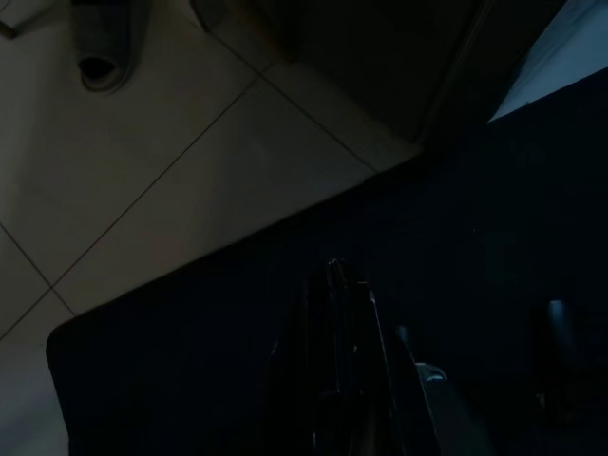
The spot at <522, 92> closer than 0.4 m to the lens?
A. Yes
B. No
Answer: B. No
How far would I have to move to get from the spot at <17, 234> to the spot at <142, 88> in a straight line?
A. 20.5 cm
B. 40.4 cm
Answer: B. 40.4 cm
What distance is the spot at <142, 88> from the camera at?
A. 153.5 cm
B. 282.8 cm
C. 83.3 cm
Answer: C. 83.3 cm
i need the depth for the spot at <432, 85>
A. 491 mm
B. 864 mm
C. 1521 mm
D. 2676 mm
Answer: A. 491 mm
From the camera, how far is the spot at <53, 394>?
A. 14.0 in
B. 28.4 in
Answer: B. 28.4 in
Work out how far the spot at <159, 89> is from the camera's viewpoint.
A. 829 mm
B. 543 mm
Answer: A. 829 mm
